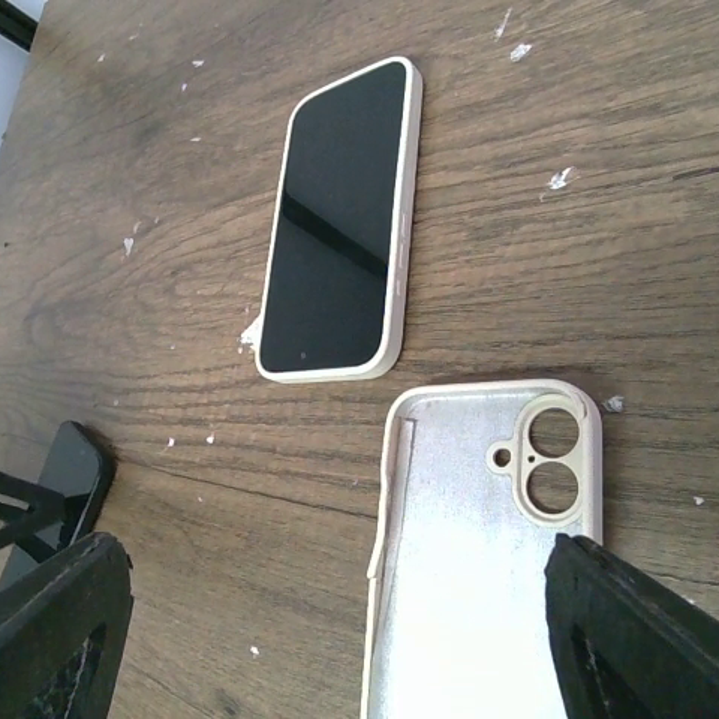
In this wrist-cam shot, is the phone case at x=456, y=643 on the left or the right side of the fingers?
right
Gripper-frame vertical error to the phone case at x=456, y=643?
9.6 cm down
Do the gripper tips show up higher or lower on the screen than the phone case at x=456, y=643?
higher
